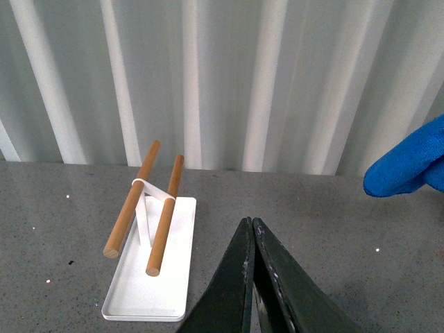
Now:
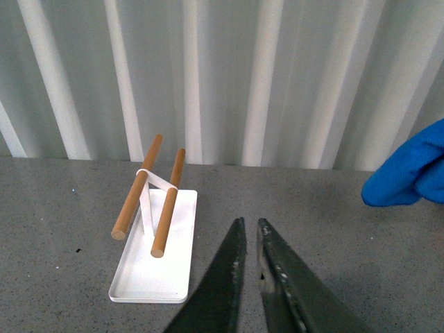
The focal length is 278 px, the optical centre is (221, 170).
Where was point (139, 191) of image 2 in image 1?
[135, 203]
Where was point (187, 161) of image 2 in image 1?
[186, 167]
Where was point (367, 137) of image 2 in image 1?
[371, 142]
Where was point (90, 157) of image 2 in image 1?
[86, 162]
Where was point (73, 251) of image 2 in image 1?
[66, 263]
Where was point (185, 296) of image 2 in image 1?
[183, 314]
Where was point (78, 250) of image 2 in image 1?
[70, 262]
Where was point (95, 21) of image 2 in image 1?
[90, 21]
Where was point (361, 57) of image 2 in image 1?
[367, 60]
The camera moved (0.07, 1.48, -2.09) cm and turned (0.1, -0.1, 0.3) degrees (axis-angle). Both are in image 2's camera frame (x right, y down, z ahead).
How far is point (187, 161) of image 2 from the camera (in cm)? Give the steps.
In image 1: (186, 167)
Lens distortion: small
Without the rotation = (186, 167) rotated by (-0.1, 0.1, -0.3) degrees = (186, 168)
Parallax in y = 168 - 161 = 7 px, too small to triangulate
Depth ≈ 70.8 cm
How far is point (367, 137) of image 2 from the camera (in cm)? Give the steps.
In image 1: (371, 142)
Lens distortion: small
Without the rotation = (371, 142) rotated by (-0.1, 0.1, -0.3) degrees = (371, 142)
Parallax in y = 142 - 137 = 5 px, too small to triangulate
Depth ≈ 67.9 cm
